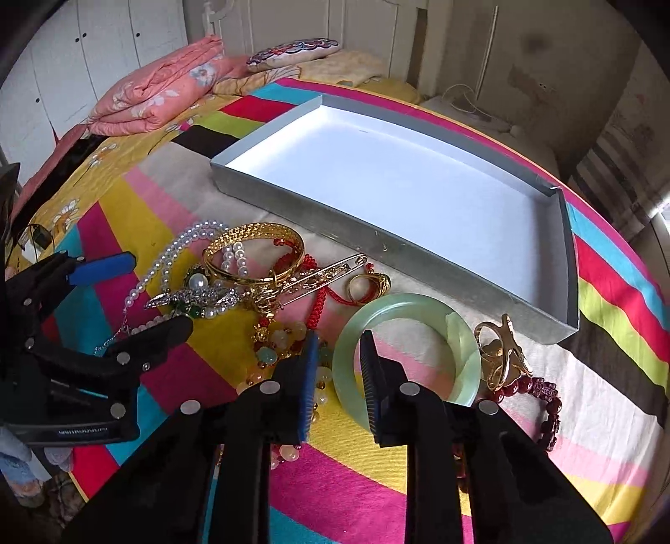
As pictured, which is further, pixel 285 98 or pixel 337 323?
pixel 285 98

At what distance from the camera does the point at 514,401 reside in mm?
116

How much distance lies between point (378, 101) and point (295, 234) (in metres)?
0.292

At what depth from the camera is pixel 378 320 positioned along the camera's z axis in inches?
5.56

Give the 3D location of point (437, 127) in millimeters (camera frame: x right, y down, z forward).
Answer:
(104, -154, 222)

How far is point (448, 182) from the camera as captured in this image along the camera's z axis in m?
0.211

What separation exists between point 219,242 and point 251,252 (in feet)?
0.078

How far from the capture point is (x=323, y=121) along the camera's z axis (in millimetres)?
260

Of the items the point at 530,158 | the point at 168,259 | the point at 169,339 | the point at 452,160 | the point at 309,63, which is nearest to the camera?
the point at 169,339

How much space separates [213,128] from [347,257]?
0.904 ft

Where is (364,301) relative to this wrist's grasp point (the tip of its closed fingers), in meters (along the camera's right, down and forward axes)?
(0.015, -0.021, 0.021)

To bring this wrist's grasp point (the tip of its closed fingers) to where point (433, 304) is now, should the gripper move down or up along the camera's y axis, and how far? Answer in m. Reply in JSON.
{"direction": "up", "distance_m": 0.021}

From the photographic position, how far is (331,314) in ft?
0.483

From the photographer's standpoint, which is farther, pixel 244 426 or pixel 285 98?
pixel 285 98

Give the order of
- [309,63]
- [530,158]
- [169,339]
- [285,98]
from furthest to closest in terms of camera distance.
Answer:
1. [309,63]
2. [530,158]
3. [285,98]
4. [169,339]

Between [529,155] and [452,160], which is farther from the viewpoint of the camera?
[529,155]

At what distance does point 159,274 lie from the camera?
0.159 meters

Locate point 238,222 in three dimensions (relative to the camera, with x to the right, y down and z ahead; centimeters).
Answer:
(-7.5, -4.0, 18.3)

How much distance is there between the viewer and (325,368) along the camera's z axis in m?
0.128

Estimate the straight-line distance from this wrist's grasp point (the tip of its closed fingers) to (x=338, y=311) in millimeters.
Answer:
25

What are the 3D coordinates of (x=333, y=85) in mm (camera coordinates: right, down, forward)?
(-7, -329, 357)

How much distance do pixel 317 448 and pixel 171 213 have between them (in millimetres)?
216

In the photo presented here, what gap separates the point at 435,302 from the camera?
0.448 feet

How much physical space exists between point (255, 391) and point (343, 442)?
6.3 cm

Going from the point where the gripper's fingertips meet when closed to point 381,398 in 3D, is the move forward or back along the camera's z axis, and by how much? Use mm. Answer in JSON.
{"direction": "back", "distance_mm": 53}

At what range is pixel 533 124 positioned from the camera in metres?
0.632

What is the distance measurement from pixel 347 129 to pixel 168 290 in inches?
9.40
